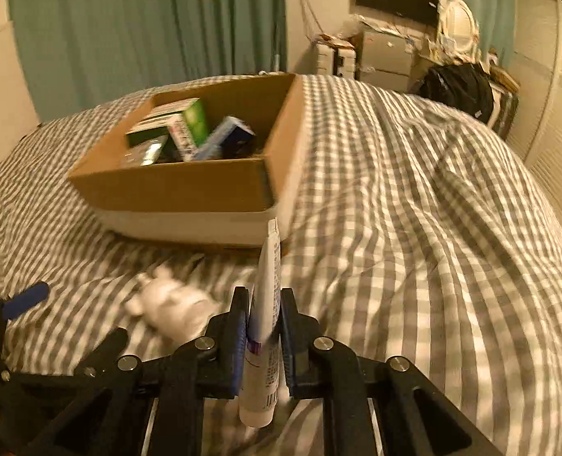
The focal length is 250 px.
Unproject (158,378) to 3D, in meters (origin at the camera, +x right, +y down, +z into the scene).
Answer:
(-0.037, 0.046, 0.060)

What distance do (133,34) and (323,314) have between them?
1789 millimetres

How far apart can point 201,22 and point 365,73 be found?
4.705ft

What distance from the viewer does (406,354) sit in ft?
0.390

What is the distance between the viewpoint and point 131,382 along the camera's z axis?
5.3 cm

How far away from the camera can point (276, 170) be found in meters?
0.168

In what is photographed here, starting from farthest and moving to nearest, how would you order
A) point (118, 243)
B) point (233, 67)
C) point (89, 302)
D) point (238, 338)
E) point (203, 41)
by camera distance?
point (233, 67)
point (203, 41)
point (118, 243)
point (89, 302)
point (238, 338)

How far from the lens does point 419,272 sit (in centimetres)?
16.9

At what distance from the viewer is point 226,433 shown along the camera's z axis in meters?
0.133

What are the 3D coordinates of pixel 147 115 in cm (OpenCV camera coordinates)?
(-18.1, -15.7, 28.7)

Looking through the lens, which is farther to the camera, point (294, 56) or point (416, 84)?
point (294, 56)

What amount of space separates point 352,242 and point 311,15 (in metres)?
2.149

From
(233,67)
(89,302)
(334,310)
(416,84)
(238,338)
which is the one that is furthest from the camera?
(233,67)

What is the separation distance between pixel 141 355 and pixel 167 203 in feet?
0.441

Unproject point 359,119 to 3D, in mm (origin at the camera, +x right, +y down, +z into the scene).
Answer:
(135, -182, 383)

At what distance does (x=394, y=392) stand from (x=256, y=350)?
5.9cm

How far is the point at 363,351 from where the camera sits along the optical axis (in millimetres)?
137

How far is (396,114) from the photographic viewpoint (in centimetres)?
41.9

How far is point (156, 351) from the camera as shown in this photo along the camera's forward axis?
17.7 cm

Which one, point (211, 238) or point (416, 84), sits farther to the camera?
point (416, 84)

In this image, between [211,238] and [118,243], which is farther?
[118,243]

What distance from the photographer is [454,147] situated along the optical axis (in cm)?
28.8

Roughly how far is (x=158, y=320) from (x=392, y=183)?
11.84 inches
